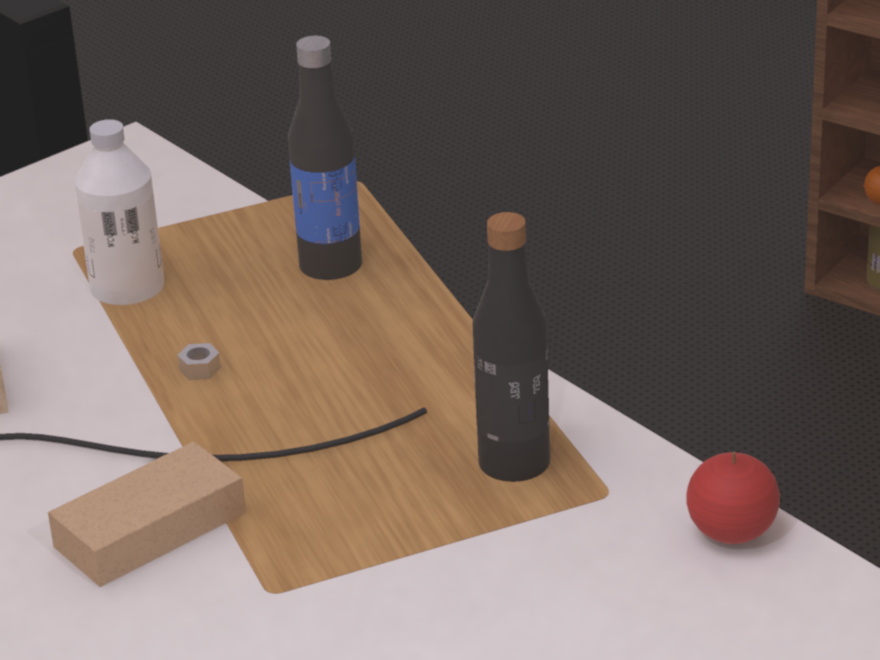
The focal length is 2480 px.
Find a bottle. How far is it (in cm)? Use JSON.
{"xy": [118, 220], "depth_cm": 224.5}
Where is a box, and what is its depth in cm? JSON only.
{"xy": [147, 513], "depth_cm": 196.4}
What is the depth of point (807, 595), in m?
1.902
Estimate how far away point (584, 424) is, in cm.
210.4
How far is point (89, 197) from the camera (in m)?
2.237
